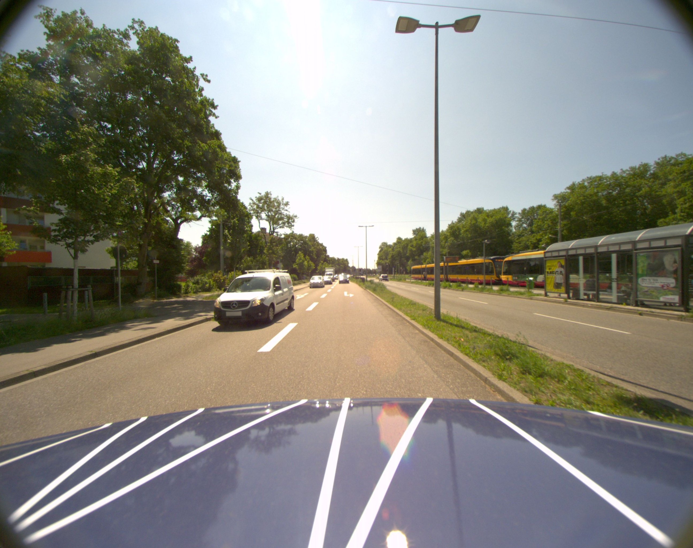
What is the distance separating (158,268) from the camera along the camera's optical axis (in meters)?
18.5

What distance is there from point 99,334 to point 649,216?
2990 inches

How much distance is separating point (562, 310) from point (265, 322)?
485 inches

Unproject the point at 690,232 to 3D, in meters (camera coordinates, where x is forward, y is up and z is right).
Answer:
(7.95, 1.44, 11.20)

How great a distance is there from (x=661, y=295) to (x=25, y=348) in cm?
1897

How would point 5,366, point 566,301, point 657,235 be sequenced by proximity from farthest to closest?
point 566,301, point 657,235, point 5,366

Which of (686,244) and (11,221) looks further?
(11,221)

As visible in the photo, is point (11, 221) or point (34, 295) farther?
point (11, 221)

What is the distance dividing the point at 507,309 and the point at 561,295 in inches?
166

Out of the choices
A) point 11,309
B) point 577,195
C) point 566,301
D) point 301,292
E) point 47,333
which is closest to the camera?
point 47,333

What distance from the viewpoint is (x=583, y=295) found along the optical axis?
11414 mm

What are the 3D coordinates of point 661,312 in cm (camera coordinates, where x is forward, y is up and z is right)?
(870, -126, 1119)

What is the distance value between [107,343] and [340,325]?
6.13 m

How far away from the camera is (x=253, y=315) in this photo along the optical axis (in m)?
7.42

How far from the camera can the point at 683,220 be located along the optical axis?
94.3 feet

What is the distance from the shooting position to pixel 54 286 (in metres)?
14.4

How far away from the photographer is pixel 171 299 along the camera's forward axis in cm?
1713

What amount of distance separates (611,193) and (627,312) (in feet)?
218

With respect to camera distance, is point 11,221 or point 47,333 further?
point 11,221

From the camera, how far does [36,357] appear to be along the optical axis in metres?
5.18

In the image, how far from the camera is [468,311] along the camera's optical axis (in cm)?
1044

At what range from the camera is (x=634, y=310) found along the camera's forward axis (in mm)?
9175

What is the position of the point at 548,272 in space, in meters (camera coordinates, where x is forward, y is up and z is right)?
(13.19, 0.21, 10.87)
